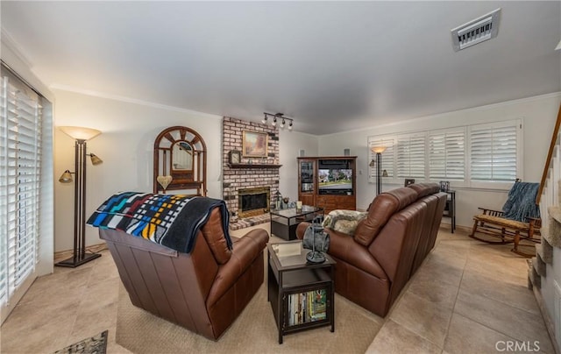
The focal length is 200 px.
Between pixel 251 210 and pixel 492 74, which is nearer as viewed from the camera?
pixel 492 74

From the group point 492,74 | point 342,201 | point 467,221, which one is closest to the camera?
point 492,74

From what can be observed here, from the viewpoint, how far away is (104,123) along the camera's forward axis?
9.82 feet

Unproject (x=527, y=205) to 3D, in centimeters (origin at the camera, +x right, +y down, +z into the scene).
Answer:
(351, 41, 289)

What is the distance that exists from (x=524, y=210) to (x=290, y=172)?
4.31 m

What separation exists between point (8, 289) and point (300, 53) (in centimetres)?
319

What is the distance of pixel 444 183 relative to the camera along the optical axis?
389 centimetres

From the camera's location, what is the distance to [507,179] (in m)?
3.41

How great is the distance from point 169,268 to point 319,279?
1.01 m

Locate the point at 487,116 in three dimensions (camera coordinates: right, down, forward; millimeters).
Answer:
(3626, -1065, 3557)

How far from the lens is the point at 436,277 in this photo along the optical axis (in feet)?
7.20

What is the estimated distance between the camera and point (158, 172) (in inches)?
135

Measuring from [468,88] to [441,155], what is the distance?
1.67 metres

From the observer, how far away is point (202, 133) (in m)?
3.99

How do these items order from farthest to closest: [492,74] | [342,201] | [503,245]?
[342,201] → [503,245] → [492,74]

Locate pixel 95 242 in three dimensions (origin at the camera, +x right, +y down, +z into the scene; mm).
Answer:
(-2740, 965, 3006)

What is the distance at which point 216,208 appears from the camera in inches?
49.9

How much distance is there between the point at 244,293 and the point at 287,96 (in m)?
2.65

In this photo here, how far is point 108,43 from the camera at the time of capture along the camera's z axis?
5.90 ft

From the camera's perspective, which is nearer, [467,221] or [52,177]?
[52,177]

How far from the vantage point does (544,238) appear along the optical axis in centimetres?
158

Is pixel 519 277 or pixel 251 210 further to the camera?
pixel 251 210

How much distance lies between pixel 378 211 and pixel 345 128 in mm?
4206
